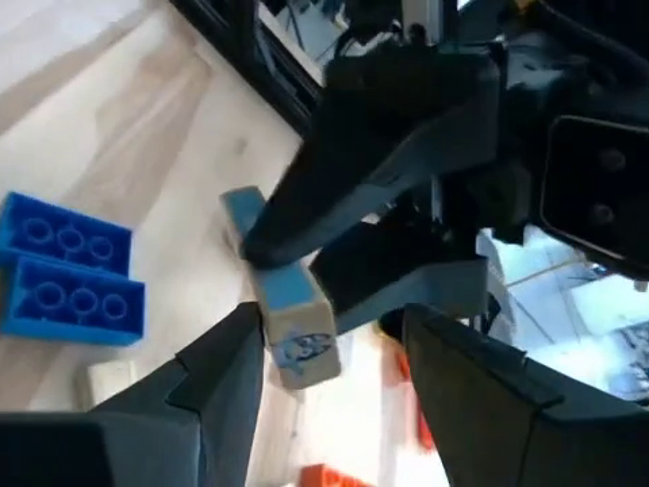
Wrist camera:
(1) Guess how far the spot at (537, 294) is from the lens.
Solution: 186.0 in
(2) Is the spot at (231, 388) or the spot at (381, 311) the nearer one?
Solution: the spot at (231, 388)
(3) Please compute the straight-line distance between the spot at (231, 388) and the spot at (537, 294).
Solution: 204.2 in
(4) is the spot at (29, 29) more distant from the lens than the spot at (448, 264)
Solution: yes
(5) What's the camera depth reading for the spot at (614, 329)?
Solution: 177.4 in
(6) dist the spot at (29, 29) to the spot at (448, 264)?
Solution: 12.2 in
